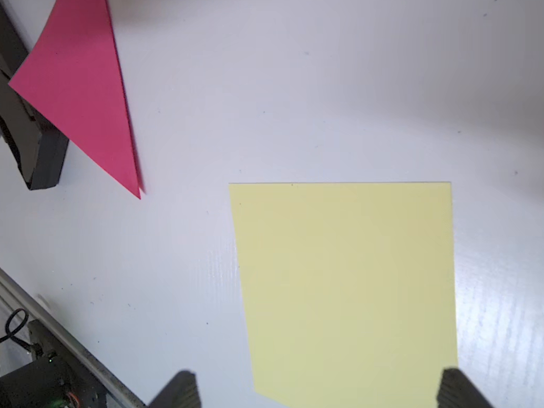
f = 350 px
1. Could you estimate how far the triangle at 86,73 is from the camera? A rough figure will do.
30 centimetres
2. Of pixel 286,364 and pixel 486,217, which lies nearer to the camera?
pixel 486,217
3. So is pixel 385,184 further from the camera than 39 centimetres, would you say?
no
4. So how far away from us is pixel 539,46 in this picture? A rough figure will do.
11 centimetres
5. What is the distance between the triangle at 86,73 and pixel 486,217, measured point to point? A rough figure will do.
30 centimetres
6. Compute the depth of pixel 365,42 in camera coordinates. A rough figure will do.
15 centimetres
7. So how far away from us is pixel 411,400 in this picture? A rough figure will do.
18 centimetres
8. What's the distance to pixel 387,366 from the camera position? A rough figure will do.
18 centimetres
